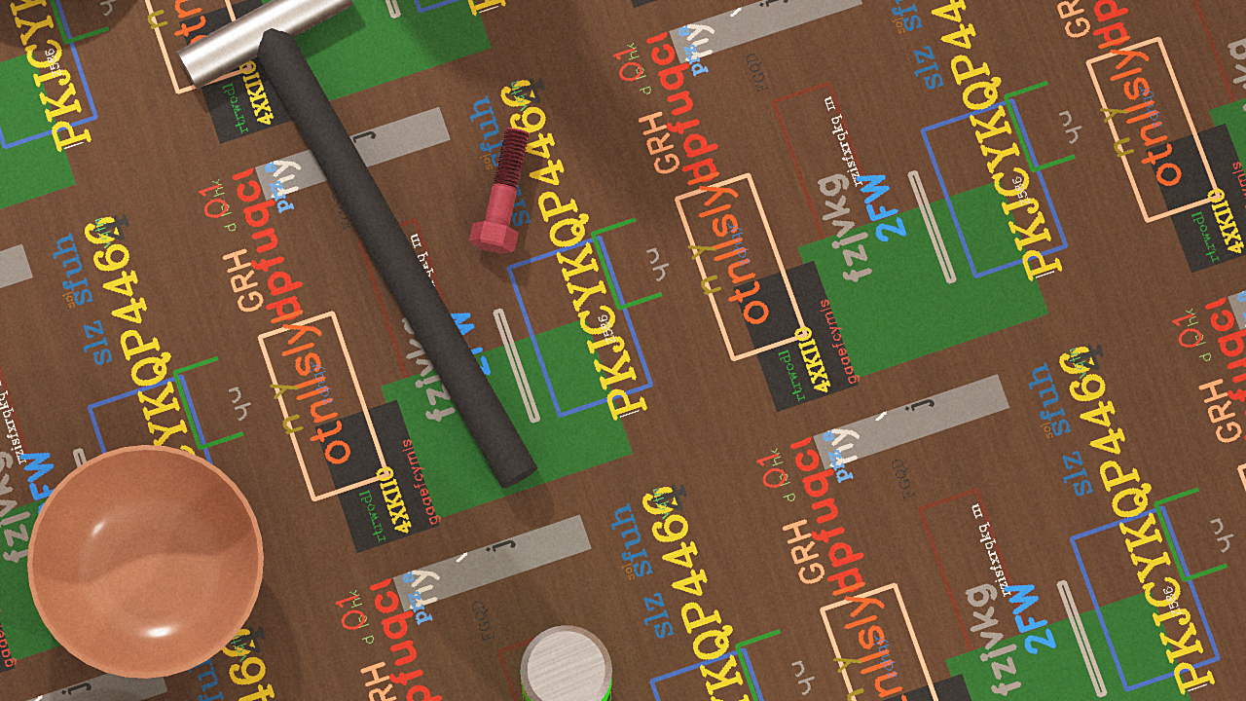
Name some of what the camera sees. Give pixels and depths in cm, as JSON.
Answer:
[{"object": "bolt", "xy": [502, 198], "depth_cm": 292.9}]

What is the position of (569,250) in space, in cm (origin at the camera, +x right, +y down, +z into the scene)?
(-3.3, -6.2, 294.3)

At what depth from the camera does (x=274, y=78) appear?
115.89 inches

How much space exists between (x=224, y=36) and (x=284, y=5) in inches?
1.65

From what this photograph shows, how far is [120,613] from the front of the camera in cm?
289.1

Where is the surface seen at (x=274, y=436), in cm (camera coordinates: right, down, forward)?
(-21.3, 5.3, 291.8)

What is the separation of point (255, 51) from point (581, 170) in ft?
0.70

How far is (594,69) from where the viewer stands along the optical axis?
296.6cm

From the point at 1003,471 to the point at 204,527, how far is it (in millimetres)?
488

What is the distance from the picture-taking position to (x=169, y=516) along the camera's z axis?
2.90 meters

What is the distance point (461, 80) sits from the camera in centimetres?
296.4

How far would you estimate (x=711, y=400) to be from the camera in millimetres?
2925

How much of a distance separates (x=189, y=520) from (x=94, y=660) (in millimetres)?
111

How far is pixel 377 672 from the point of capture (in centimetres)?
289.0

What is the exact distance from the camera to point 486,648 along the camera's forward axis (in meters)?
2.89
